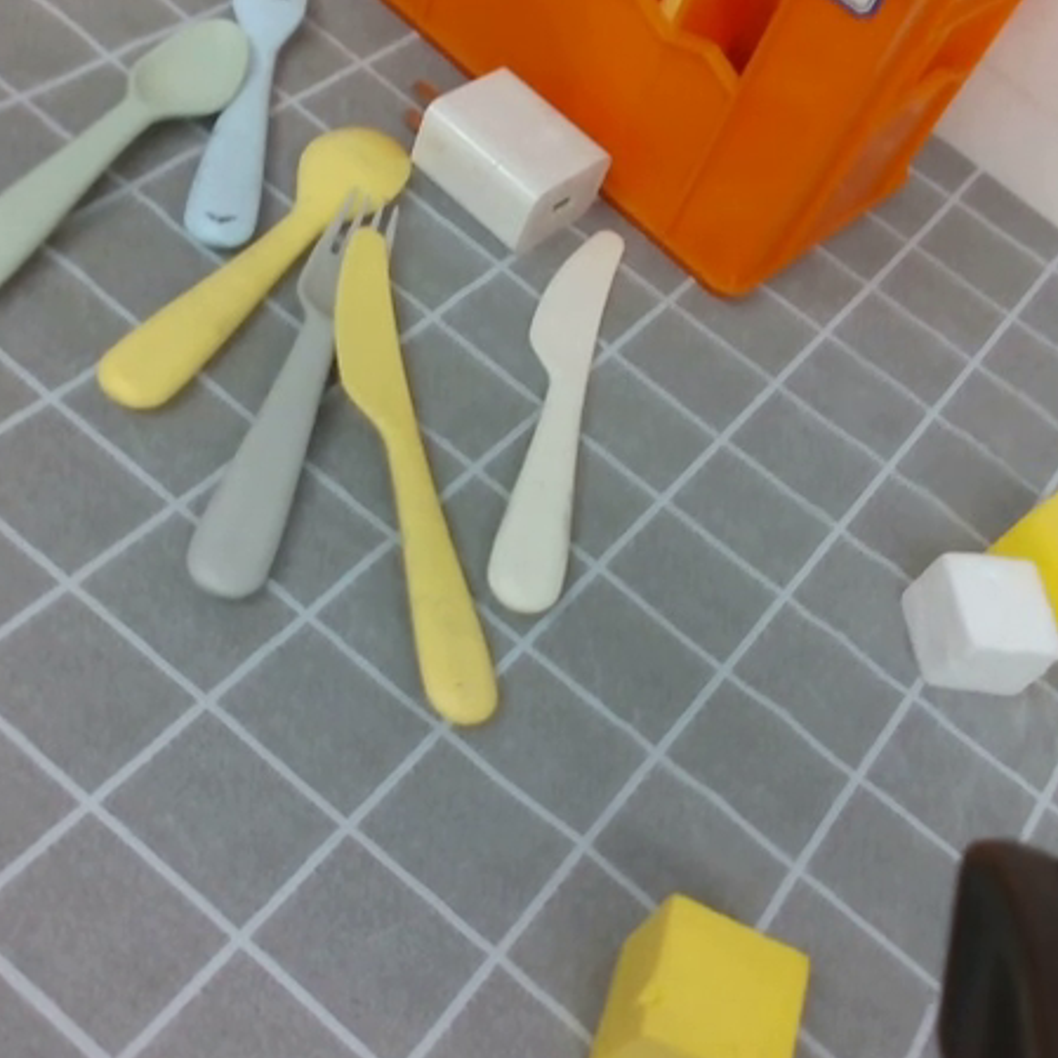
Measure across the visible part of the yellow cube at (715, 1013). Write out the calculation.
True span ≈ 4.4 cm
Opposite edges: (614, 983), (794, 1037)
Apparent span = √((794 - 614)² + (1037 - 983)²) = 188 px
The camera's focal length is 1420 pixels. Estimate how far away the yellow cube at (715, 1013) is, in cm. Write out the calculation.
Depth = focal length × true span / apparent span = 1420 × 4.4 / 188 = 33.2 cm
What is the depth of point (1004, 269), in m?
0.591
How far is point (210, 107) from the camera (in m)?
0.485
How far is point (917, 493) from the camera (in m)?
0.499
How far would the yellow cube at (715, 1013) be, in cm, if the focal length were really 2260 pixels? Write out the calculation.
Depth = focal length × true span / apparent span = 2260 × 4.4 / 188 = 52.9 cm
